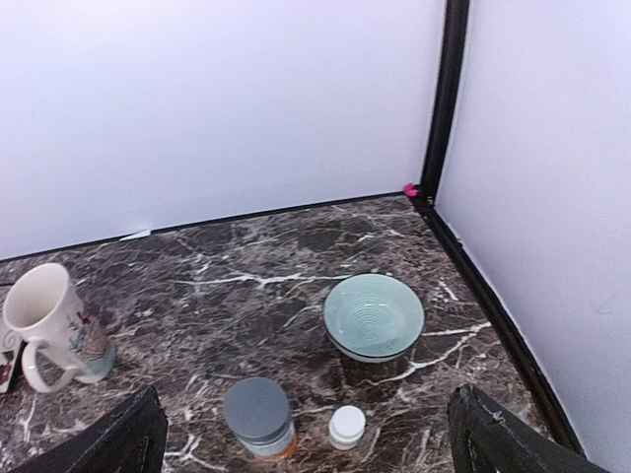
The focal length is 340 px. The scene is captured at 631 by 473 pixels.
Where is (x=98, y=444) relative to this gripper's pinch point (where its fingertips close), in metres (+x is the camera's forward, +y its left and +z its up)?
(-0.036, 0.049, 0.003)

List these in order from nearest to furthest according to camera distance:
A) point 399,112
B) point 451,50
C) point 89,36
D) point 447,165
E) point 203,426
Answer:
1. point 203,426
2. point 89,36
3. point 451,50
4. point 399,112
5. point 447,165

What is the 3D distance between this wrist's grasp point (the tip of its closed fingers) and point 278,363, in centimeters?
29.7

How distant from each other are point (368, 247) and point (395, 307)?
147mm

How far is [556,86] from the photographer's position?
299 mm

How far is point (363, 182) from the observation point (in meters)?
0.614

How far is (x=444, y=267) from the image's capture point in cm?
47.3

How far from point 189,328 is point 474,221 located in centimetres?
47.5

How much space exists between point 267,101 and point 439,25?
306mm

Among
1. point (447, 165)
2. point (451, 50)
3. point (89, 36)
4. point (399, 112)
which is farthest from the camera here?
point (447, 165)

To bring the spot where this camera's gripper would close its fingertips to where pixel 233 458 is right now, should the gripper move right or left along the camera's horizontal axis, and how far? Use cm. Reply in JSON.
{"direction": "left", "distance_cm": 7.5}

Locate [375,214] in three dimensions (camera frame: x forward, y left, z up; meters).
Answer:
(0.570, -0.118, 0.039)

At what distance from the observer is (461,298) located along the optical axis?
0.429 meters

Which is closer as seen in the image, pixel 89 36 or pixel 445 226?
pixel 89 36

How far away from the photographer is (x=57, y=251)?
52.1cm

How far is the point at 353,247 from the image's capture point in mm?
510

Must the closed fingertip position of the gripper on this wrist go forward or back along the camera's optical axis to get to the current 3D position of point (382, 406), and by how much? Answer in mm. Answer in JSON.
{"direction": "forward", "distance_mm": 235}

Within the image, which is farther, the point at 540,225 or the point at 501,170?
the point at 501,170

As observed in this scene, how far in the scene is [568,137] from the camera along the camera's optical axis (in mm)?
301

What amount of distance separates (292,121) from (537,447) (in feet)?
1.692

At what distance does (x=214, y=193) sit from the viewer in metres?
0.561

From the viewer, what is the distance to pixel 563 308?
0.336m

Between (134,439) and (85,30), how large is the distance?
50.6 centimetres

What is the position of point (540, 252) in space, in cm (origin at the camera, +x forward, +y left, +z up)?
(37.5, -31.1, -2.1)

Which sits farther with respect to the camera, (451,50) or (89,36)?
(451,50)

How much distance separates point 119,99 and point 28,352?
1.195ft

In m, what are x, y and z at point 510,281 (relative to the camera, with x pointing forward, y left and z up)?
(0.443, -0.307, -0.066)
